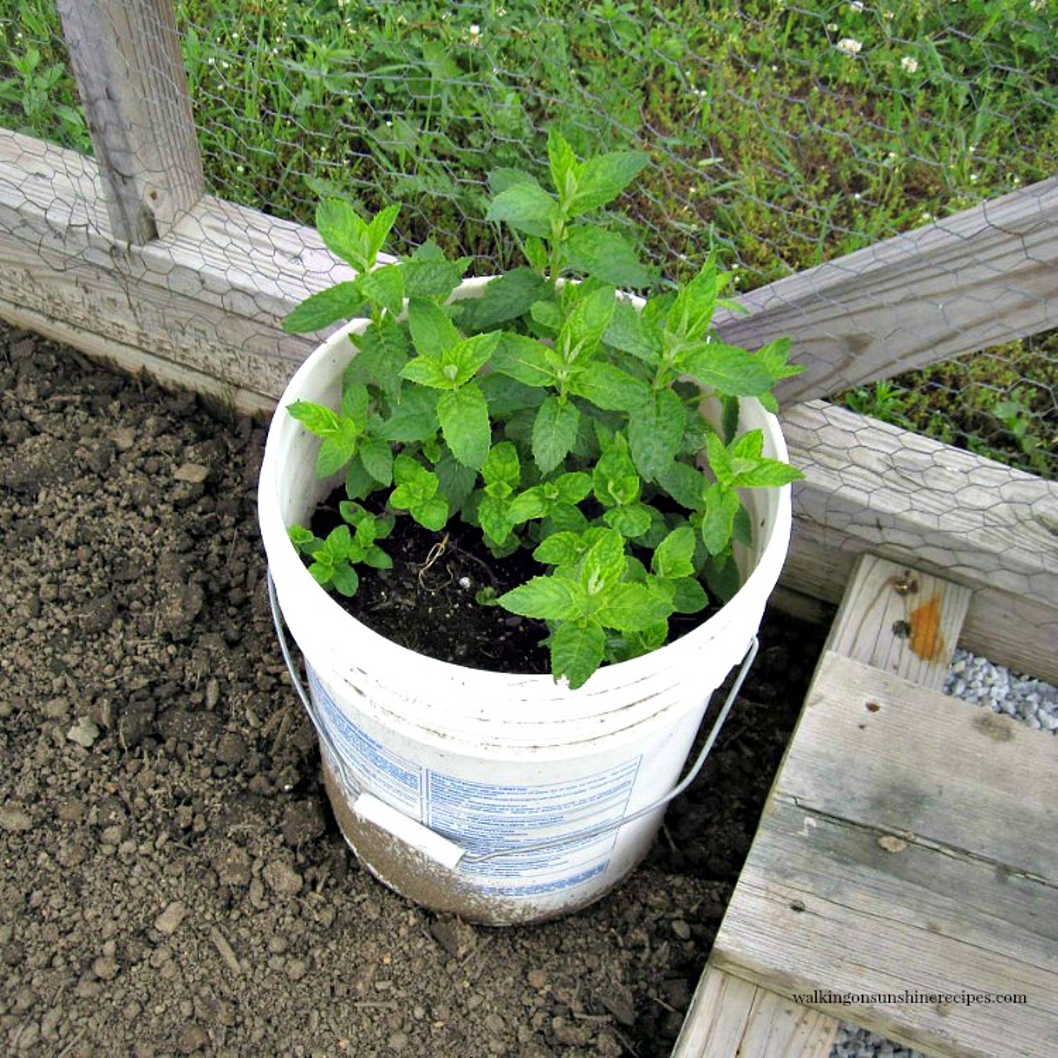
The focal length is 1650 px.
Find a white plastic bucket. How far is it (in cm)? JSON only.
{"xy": [495, 727], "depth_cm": 95.6}
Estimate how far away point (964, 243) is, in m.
1.062
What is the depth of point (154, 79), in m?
1.225
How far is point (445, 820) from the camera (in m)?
1.073
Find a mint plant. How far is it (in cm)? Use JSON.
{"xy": [543, 412], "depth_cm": 97.8}
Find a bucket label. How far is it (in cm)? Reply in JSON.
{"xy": [493, 810], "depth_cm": 104.5}
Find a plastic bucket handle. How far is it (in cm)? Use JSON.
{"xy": [446, 845], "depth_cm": 108.3}
